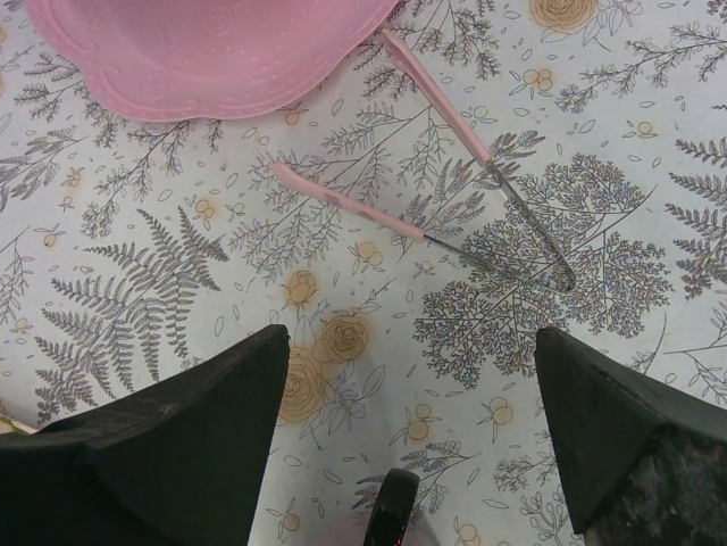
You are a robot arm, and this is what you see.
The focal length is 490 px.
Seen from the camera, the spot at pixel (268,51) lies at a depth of 32 centimetres.
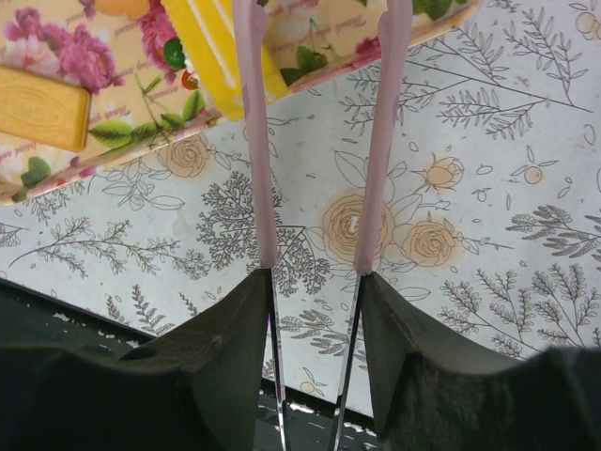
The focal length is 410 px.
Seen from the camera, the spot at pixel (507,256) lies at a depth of 22 centimetres.
